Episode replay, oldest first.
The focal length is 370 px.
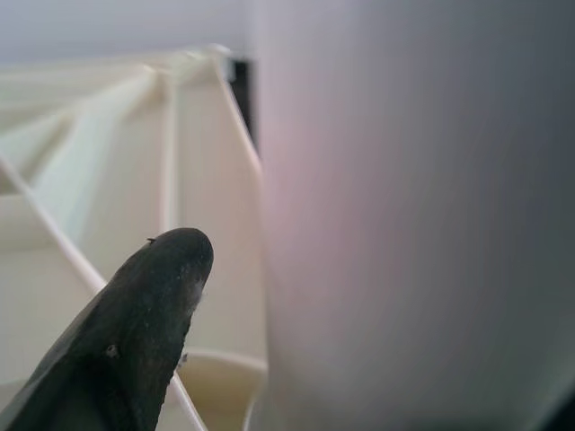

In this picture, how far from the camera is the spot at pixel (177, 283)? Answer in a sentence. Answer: The spot at pixel (177, 283) lies at roughly 3 inches from the camera.
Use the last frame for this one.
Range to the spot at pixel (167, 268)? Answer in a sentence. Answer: Relative to the camera, the spot at pixel (167, 268) sits at a depth of 3 inches.
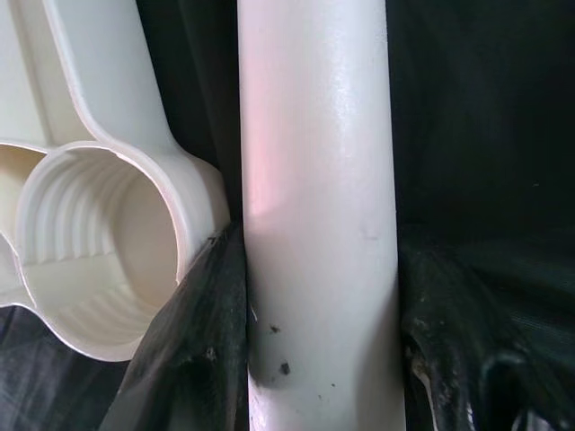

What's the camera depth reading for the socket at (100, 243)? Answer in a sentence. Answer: The socket at (100, 243) lies at roughly 5 inches from the camera.
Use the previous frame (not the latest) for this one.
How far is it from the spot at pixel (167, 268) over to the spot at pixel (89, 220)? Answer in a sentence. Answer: The vector from the spot at pixel (167, 268) to the spot at pixel (89, 220) has a length of 4 inches.
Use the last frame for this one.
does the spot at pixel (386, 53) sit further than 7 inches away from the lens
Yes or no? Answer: No.
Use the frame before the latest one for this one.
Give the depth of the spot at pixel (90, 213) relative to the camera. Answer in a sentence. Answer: The camera is separated from the spot at pixel (90, 213) by 7 inches.
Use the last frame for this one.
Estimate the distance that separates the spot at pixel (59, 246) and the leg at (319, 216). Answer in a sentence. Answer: The spot at pixel (59, 246) and the leg at (319, 216) sit about 3 inches from each other.
